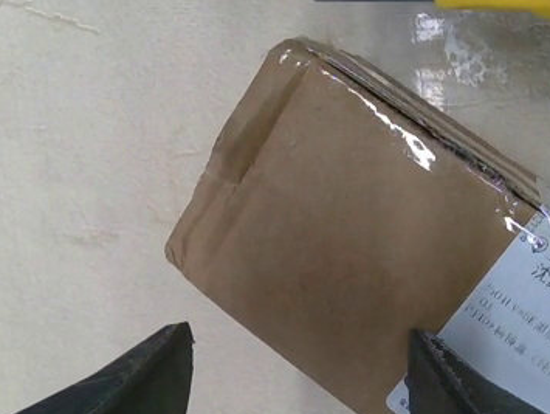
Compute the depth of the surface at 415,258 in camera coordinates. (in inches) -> I'd say 5.7 in.
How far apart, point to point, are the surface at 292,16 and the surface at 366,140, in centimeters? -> Best guess: 9.6 cm.
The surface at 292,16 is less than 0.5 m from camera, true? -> yes
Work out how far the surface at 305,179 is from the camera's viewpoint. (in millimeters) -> The surface at 305,179 sits about 152 mm away.
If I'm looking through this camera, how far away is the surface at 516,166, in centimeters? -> It's about 19.5 cm away.
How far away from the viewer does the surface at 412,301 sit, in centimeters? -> I'd say 14.5 cm.
